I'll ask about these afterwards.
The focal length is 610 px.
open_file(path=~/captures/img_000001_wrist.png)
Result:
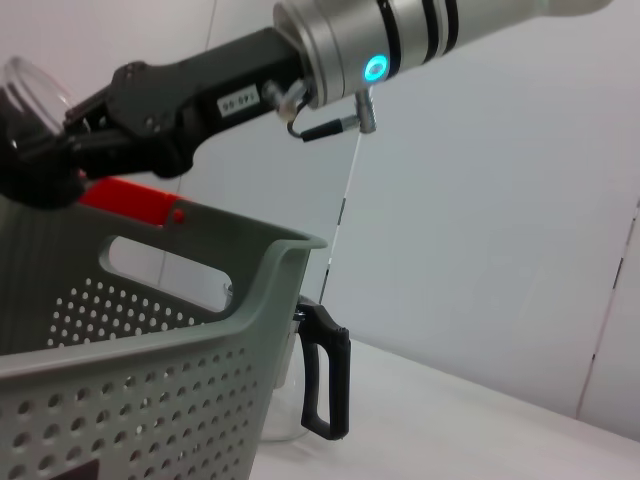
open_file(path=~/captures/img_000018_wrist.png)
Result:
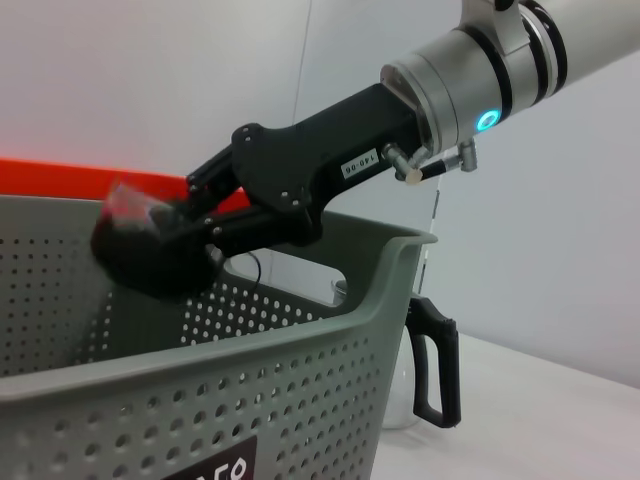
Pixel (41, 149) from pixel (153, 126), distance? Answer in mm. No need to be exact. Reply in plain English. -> Roughly 95 mm in a straight line.
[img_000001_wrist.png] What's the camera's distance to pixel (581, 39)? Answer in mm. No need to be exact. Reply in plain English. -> About 811 mm from the camera.
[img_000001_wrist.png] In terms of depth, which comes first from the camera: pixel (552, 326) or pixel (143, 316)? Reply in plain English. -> Pixel (143, 316) is closest.
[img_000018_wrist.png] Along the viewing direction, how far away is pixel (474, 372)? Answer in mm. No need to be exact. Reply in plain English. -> About 750 mm from the camera.
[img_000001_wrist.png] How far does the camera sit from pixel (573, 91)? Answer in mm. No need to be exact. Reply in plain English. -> It's about 815 mm away.
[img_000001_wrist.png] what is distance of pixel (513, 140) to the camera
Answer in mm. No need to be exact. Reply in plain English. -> I'd say 846 mm.
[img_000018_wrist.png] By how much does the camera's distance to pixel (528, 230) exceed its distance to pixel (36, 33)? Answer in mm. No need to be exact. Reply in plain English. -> That's about 491 mm.
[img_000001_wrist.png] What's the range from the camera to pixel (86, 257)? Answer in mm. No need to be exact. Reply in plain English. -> I'd say 424 mm.
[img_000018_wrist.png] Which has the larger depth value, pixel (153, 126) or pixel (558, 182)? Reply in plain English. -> I'd go with pixel (558, 182).
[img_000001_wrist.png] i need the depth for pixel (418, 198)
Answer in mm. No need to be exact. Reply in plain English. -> Somewhere near 901 mm.
